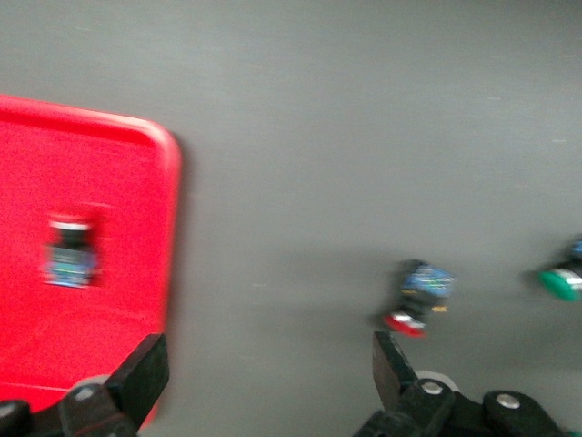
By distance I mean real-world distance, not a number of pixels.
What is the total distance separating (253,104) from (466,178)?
0.23 meters

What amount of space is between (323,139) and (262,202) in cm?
9.0

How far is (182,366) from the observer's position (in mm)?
396

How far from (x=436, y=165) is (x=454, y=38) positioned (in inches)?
4.90

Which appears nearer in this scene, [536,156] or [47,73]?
[47,73]

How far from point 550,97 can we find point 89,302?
1.741 feet

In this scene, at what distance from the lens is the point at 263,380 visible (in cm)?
40.1

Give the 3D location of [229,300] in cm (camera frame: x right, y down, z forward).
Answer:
(-7.0, 8.6, 38.4)

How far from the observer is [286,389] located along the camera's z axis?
404mm

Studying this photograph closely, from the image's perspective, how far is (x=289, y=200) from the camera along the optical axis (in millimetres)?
368

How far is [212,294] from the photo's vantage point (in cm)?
38.3

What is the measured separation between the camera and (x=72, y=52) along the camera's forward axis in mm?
339

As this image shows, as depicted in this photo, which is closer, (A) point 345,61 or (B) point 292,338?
(A) point 345,61

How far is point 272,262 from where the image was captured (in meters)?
0.38

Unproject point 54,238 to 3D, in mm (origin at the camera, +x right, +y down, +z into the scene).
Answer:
(-249, 17, 363)

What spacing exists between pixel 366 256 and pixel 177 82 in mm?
263

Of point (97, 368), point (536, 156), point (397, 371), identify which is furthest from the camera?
point (97, 368)

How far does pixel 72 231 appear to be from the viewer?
340 mm

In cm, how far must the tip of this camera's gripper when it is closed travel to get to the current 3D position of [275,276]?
21.7

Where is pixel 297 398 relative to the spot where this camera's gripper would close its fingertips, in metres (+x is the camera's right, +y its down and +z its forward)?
(0.015, 0.141, 0.242)

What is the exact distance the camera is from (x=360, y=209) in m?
0.37

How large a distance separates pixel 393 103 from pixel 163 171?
0.24 meters

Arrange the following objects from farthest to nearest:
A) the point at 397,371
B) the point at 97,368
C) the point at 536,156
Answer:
the point at 97,368
the point at 536,156
the point at 397,371

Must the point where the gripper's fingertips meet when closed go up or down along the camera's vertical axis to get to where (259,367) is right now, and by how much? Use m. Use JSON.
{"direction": "down", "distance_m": 0.102}

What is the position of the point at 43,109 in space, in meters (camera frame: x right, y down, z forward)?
(-0.235, -0.106, 0.327)

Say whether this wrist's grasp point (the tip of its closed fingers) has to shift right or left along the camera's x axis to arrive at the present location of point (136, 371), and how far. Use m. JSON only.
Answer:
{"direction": "left", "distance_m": 0.044}
